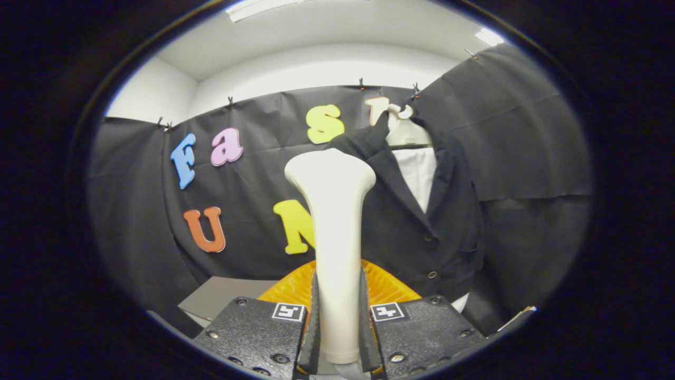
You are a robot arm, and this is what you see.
What distance is the garment steamer @ (333, 211) from the camera at? A rough figure will do. Tell me briefly. Around 12 centimeters.
Is the spot at pixel (405, 204) more distant from the camera than 64 centimeters? Return a boolean. false
how far past the spot at pixel (372, 276) is the spot at pixel (419, 205), depth-wise
A rough figure will do. Tell me briefly. 22 centimeters behind.
How far away from the viewer does the white shirt @ (419, 171) sit? A rough figure will do. Tell me briefly. Approximately 36 centimeters.
How much distance separates the camera from the black jacket @ (416, 221)? A rough figure will do. Tell me briefly. Roughly 33 centimeters.
how far away is the spot at pixel (441, 82) from the camera in this shot
A rough figure will do. Tell me briefly. Roughly 59 centimeters.
Am I right that the spot at pixel (472, 238) is closer to the camera than the spot at pixel (426, 102), or not? Return a boolean. true
